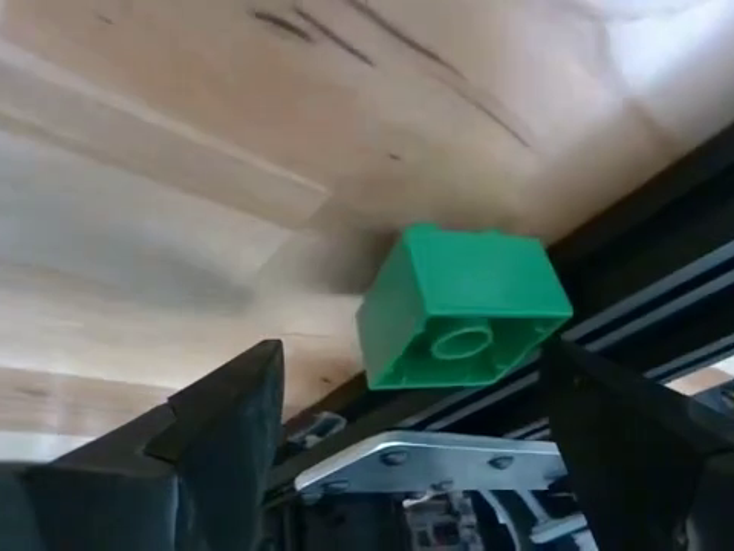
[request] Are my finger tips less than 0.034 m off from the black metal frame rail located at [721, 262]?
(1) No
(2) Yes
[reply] (1)
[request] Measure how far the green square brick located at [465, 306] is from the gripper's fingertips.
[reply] 2.3 cm
